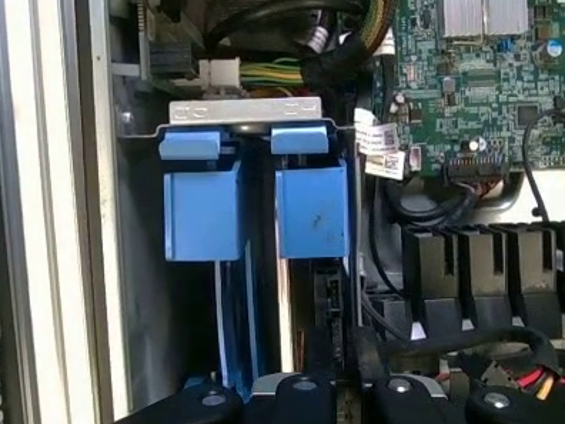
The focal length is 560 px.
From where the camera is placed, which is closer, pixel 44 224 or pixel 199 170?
pixel 199 170

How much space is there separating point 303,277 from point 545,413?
9.1 centimetres

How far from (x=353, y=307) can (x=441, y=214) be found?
0.133 metres

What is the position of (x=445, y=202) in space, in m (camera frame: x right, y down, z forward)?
(0.087, -0.005, 0.297)

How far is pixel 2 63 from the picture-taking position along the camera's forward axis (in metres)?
0.322

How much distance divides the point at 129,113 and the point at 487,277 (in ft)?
0.512

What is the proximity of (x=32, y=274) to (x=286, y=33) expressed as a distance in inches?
8.02

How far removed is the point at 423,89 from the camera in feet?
0.974

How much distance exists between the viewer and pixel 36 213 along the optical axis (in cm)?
33.2

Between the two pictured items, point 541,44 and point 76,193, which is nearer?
point 541,44

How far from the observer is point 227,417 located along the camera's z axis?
0.328ft

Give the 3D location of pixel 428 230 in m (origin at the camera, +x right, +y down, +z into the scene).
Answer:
(0.066, 0.008, 0.251)

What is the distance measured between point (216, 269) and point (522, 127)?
0.196 meters

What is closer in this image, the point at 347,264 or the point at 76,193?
the point at 347,264

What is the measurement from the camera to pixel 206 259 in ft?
0.552

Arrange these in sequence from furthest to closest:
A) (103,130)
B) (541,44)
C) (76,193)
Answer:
(76,193) > (541,44) > (103,130)

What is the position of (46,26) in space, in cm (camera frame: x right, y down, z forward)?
(-13.7, -10.7, 32.0)

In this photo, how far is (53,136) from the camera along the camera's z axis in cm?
32.7

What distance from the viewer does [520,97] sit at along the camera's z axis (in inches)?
11.66

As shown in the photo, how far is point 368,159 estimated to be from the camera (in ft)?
0.798

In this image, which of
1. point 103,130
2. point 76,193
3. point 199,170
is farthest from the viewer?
point 76,193

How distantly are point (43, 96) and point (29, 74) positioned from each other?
1.5 centimetres

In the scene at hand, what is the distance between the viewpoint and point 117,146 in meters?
0.156
